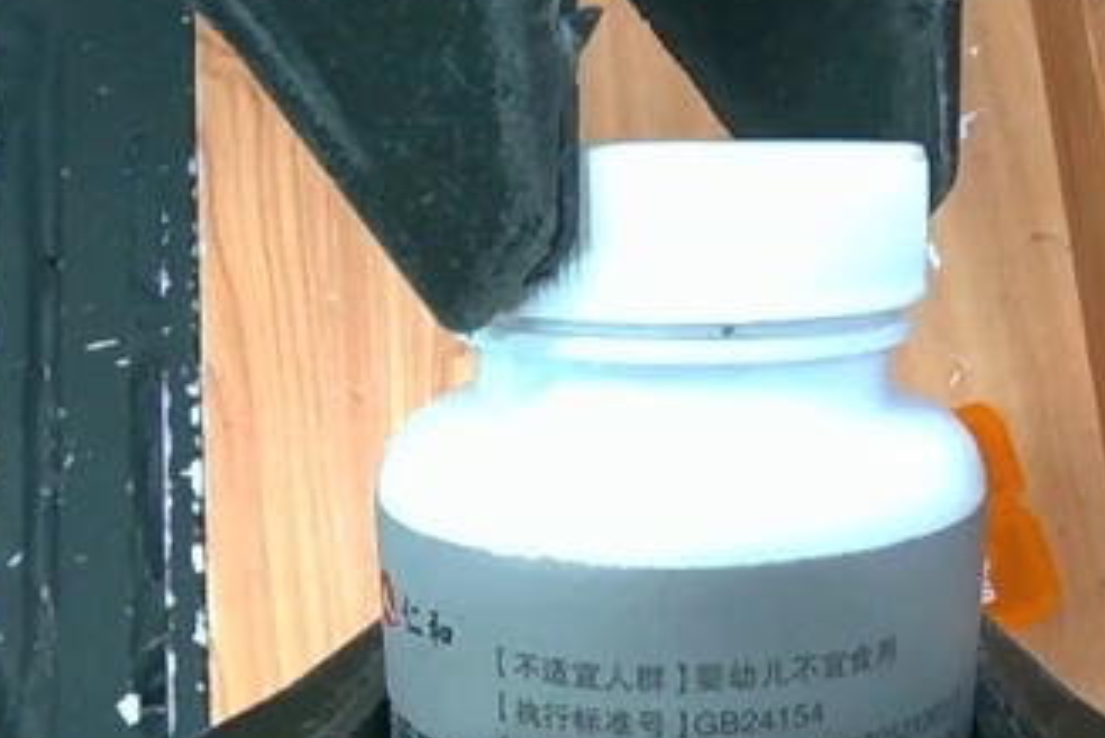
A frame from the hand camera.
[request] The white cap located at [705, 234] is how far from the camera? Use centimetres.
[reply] 8.8 centimetres
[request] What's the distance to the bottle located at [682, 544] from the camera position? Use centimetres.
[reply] 8.7 centimetres
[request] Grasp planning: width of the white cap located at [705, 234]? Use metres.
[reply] 0.012 metres
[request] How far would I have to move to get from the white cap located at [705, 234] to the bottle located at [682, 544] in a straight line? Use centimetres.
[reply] 2.1 centimetres
